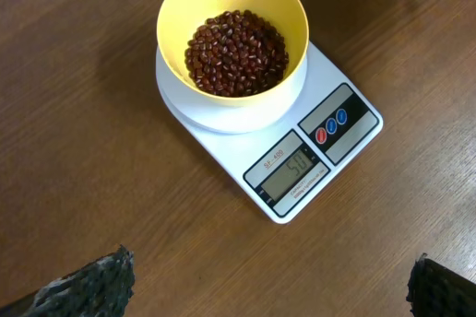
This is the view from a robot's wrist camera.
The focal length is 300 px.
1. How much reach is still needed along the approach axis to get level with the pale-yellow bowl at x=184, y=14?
Approximately 22 cm.
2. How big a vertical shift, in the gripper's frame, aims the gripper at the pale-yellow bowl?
8 cm up.
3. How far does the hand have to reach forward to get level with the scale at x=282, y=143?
Approximately 20 cm.
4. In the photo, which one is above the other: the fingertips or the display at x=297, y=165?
The display at x=297, y=165.
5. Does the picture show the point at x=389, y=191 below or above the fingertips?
Above.
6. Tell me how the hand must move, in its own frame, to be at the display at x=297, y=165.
2 cm to the right, 5 cm down and 19 cm forward.
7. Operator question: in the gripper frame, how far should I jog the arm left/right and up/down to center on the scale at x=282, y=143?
1 cm to the right and 3 cm down.
